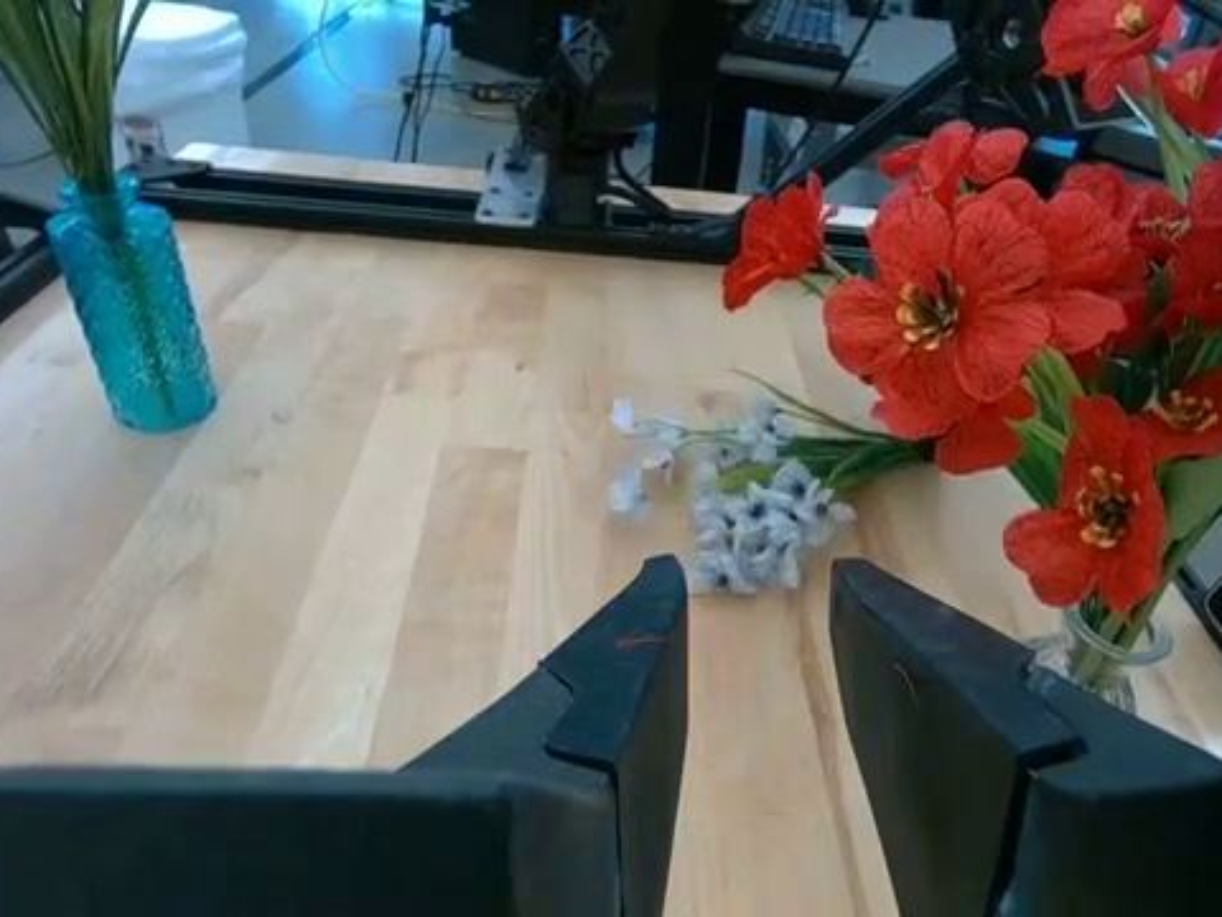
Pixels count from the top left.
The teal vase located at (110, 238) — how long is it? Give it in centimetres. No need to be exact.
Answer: roughly 13 cm
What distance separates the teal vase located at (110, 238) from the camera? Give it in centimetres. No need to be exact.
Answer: roughly 42 cm
